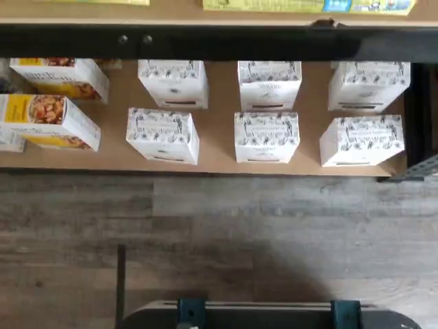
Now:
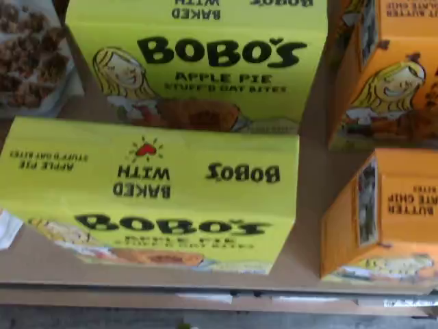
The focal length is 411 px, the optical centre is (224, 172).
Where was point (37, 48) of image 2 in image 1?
out of view
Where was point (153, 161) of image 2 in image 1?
out of view
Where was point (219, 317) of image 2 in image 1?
[187, 182]
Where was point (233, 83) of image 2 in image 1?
out of view
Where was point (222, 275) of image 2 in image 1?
[102, 9]
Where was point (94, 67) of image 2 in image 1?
out of view
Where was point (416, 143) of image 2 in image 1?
out of view
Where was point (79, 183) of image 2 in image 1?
out of view
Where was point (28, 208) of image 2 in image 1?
out of view
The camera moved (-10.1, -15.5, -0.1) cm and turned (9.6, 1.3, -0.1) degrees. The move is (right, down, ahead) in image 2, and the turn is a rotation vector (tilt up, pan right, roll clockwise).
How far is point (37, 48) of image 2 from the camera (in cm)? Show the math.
In image 1: out of view, so can't triangulate
Depth by eye: about 32.7 cm
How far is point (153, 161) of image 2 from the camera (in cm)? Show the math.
In image 1: out of view, so can't triangulate
Depth by eye: about 21.1 cm
